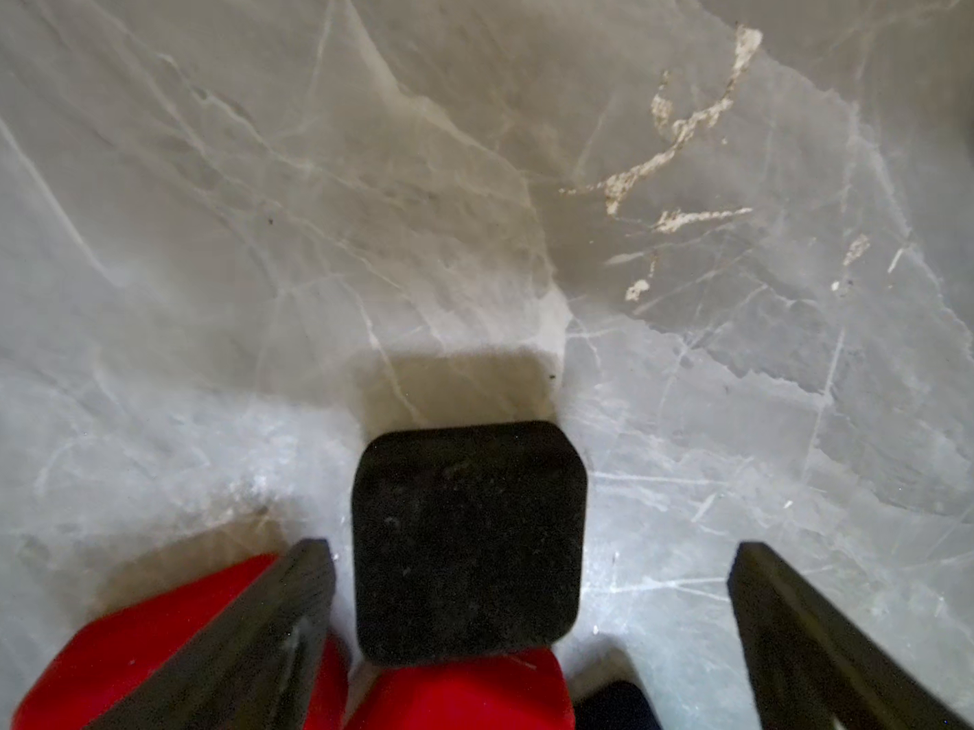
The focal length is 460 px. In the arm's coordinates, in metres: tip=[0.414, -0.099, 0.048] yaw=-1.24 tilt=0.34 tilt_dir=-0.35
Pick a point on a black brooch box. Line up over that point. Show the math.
Black brooch box: pixel (466, 543)
Spot straight below the gripper: (507, 504)
Offset right in the picture ~ -0.010 m
Offset up in the picture ~ -0.008 m
Picture right, in the arm's axes = (cos(yaw), sin(yaw)) = (cos(-1.24), sin(-1.24)) = (0.325, -0.946)
Picture up, in the arm's axes = (-sin(yaw), cos(yaw)) = (0.946, 0.325)
Move = offset right * picture right + offset up * picture up = -0.010 * (0.325, -0.946) + (-0.008) * (0.946, 0.325) = (-0.011, 0.007) m
Goal = tip + move = (0.414, -0.099) + (-0.011, 0.007) = (0.403, -0.092) m
Distance to move = sqrt((-0.011)**2 + 0.007**2) = 0.013 m
Lined up before moving (within 0.02 m)? 0.013 < 0.02, so yes
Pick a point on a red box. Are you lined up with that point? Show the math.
Red box: pixel (459, 700)
Spot straight below the gripper: (507, 504)
Offset right in the picture ~ -0.014 m
Offset up in the picture ~ -0.056 m
Picture right, in the arm's axes = (cos(yaw), sin(yaw)) = (cos(-1.24), sin(-1.24)) = (0.325, -0.946)
Picture up, in the arm's axes = (-sin(yaw), cos(yaw)) = (0.946, 0.325)
Move = offset right * picture right + offset up * picture up = -0.014 * (0.325, -0.946) + (-0.056) * (0.946, 0.325) = (-0.058, -0.005) m
Goal = tip + move = (0.414, -0.099) + (-0.058, -0.005) = (0.356, -0.104) m
Distance to move = sqrt((-0.058)**2 + (-0.005)**2) = 0.058 m
Lined up (within 0.02 m)? 0.058 >= 0.02, so no
